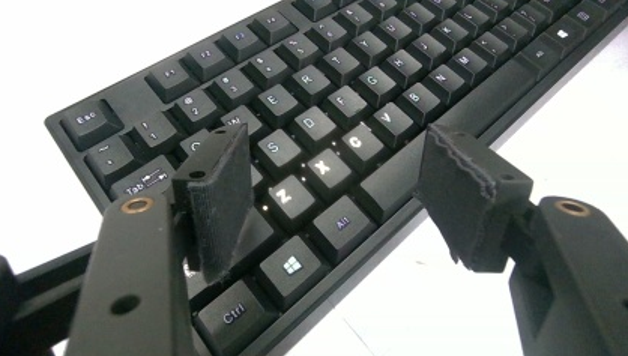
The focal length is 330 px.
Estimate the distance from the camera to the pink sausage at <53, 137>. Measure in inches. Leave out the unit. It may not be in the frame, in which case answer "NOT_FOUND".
NOT_FOUND
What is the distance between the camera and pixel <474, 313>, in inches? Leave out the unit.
4.9
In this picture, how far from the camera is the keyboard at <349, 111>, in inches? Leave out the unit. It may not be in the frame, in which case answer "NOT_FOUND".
5.5
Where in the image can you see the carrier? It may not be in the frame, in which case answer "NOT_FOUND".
NOT_FOUND
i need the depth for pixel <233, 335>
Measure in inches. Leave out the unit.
4.0
